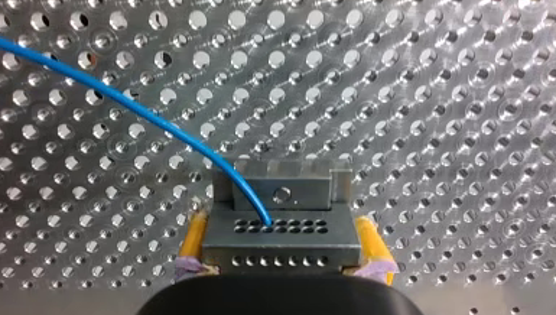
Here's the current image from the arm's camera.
Q: What's the z-distance of point (545, 122) from the camera? In cm, please. Answer in JSON.
A: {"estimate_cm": 24.9}
Q: What's the z-distance of point (208, 101) from the camera? In cm, please. Answer in JSON.
A: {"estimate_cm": 24.1}
Q: What's the z-distance of point (211, 116) from the camera? In cm, please. Answer in JSON.
A: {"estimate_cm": 24.4}
Q: What's the z-distance of point (498, 260) from the camera? In cm, please. Answer in JSON.
A: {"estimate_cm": 28.9}
Q: What's the z-distance of point (441, 207) from the camera? In cm, please. Answer in JSON.
A: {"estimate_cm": 27.1}
Q: What's the z-distance of point (142, 298) from the camera? In cm, please. Answer in JSON.
A: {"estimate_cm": 29.9}
